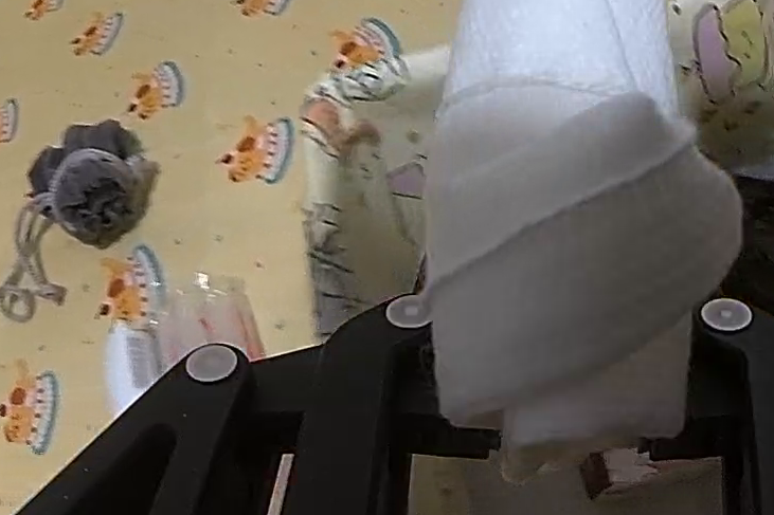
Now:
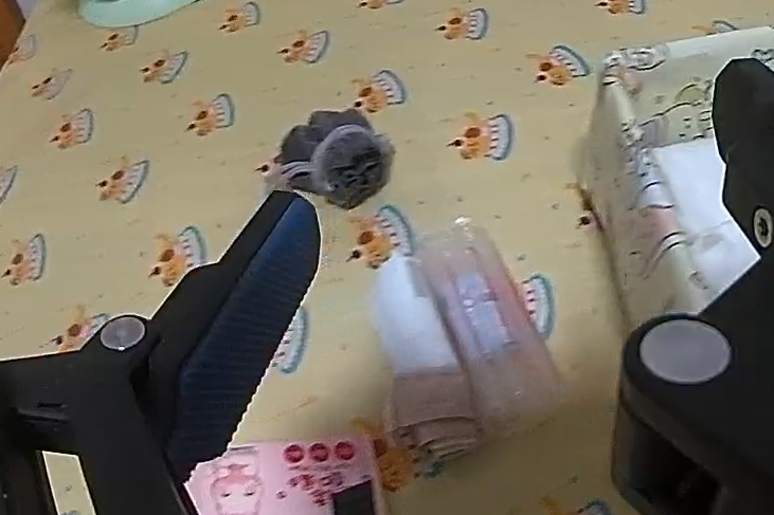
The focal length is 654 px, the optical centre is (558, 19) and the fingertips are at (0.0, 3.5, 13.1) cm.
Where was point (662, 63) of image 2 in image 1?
[395, 93]
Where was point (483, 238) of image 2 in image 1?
[232, 297]
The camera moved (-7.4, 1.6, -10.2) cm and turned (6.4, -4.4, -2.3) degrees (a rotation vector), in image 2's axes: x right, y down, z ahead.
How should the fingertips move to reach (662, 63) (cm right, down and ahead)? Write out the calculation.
In image 1: (395, 93)
Lens distortion: small
Corrected for the turn = (395, 93) rotated by (-6.4, 4.4, 2.3) degrees = (441, 161)
Parallax in x = 441 − 662 = -221 px
Pixels from centre = 441 − 558 = -117 px
Depth = (focal length × move right − pixels from centre × move ahead) ÷ parallax = (654 × (-7.4) − (-117) × (-10.2)) ÷ (-221) = (-4839.6 − 1193.4) ÷ (-221) = -6033 ÷ (-221) = 27.3 cm
Right of the camera = (x − centre x) × depth ÷ focal length = (662 − 558) × 27.3 ÷ 654 = 4.3 cm
Down from the camera = (y − centre y) × depth ÷ focal length = (63 − 19) × 27.3 ÷ 654 = 1.8 cm
From the fingertips = (right, down, depth) − fingertips = (4.3, 1.8, 27.3) − (0.0, 3.5, 13.1) = (4.3, -1.7, 14.2) cm
Between the fingers? no
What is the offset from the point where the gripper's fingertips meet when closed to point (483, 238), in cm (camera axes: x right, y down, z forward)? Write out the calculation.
In image 1: (232, 297)
Lens distortion: too large to triangulate
Depth ≈ 30.1 cm
Right of the camera ≈ -3.6 cm
Down from the camera ≈ 10.6 cm
From the fingertips = (right, down, depth) − fingertips = (-3.6, 10.6, 30.1) − (0.0, 3.5, 13.1) = (-3.6, 7.1, 17.0) cm
Between the fingers? no
